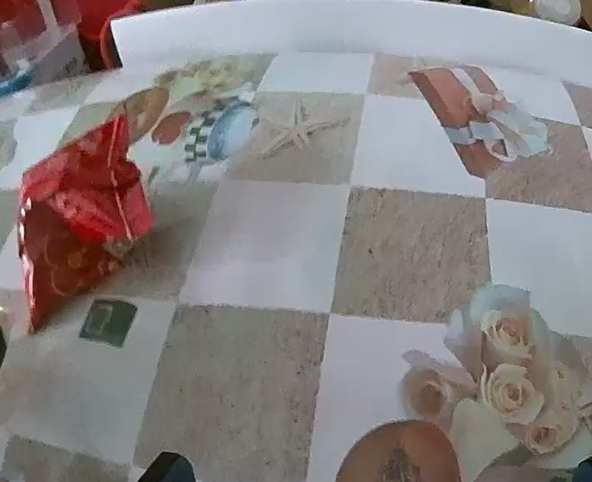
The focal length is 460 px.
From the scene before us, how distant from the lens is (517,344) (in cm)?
14.6

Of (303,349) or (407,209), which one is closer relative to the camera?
(303,349)

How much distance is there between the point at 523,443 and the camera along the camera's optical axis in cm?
12.2

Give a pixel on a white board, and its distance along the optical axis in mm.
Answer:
[371,32], 282 mm

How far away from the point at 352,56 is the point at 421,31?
52 mm

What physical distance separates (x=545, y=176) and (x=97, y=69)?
48.4 centimetres

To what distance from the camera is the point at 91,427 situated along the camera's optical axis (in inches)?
5.72

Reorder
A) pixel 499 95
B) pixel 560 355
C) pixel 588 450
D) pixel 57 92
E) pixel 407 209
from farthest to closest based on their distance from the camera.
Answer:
pixel 57 92
pixel 499 95
pixel 407 209
pixel 560 355
pixel 588 450

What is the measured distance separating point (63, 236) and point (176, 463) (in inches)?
4.57

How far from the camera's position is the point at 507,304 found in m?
0.157

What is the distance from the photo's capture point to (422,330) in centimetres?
15.4

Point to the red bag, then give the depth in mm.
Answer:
[83, 215], 159 mm

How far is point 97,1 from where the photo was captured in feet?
1.334

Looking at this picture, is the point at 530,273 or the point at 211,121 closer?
the point at 530,273

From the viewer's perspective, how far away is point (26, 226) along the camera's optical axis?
6.38 inches

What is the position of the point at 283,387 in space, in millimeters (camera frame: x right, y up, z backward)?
(-5, -49, -147)

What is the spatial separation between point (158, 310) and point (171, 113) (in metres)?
0.126

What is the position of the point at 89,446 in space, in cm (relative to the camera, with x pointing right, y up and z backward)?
(-7.8, -6.9, -14.1)

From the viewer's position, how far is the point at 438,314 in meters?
0.158
